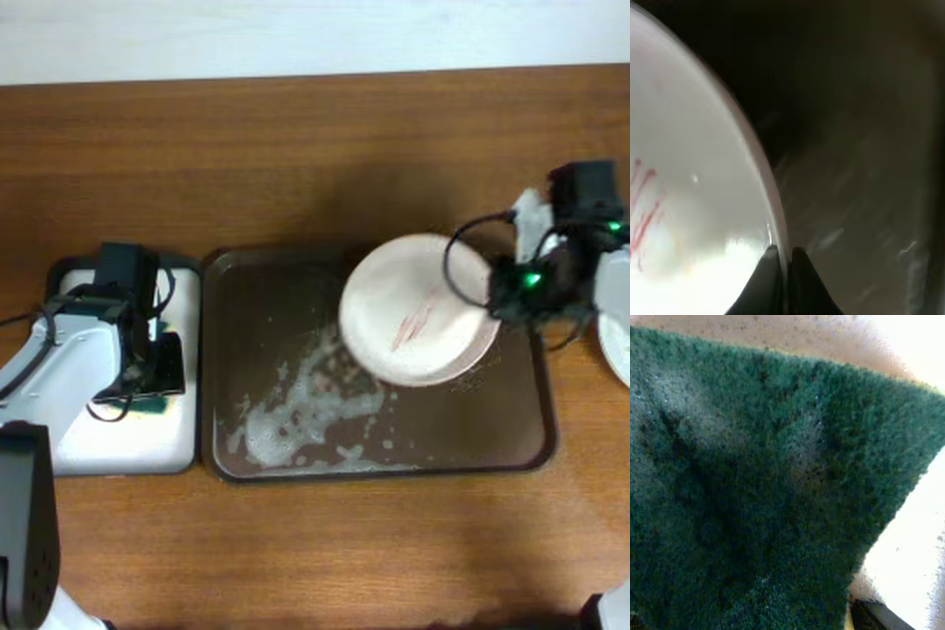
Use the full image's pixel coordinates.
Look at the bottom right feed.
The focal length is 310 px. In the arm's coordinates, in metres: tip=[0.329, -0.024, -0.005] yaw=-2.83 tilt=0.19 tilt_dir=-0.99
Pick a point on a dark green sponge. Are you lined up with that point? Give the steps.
Dark green sponge: pixel (732, 508)
Going straight down, the gripper lands at: (750, 600)
Offset right in the image: about -0.005 m
Offset up in the image: about 0.031 m
Image right, in the arm's axes = (cos(yaw), sin(yaw)) = (cos(-2.83), sin(-2.83)) = (-0.952, -0.307)
Image up, in the arm's axes = (-sin(yaw), cos(yaw)) = (0.307, -0.952)
Move = offset right * image right + offset up * image up = -0.005 * (-0.952, -0.307) + 0.031 * (0.307, -0.952) = (0.014, -0.028) m
Goal = tip + move = (0.329, -0.024) + (0.014, -0.028) = (0.343, -0.052) m
Length of the move = sqrt(0.014^2 + (-0.028)^2) = 0.031 m
Lined up (within 0.02 m)? 0.031 >= 0.02, so no
